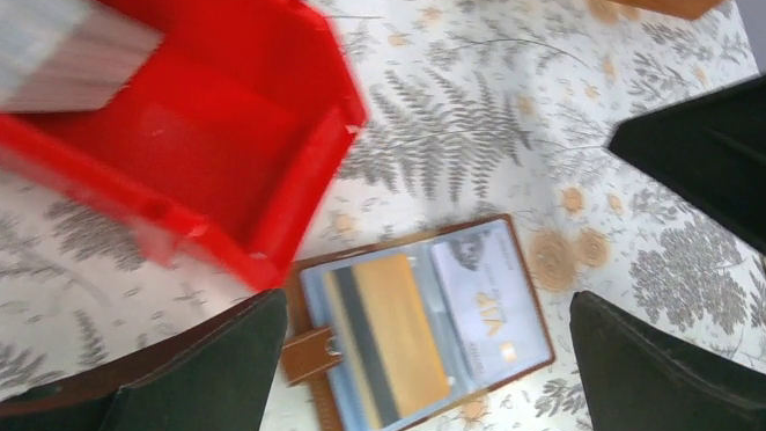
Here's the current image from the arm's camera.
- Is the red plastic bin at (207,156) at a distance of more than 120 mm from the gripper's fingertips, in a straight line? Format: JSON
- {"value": true}
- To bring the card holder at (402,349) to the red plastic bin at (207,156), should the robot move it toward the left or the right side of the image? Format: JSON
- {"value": "left"}
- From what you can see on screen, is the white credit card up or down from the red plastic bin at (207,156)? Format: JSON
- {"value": "down"}
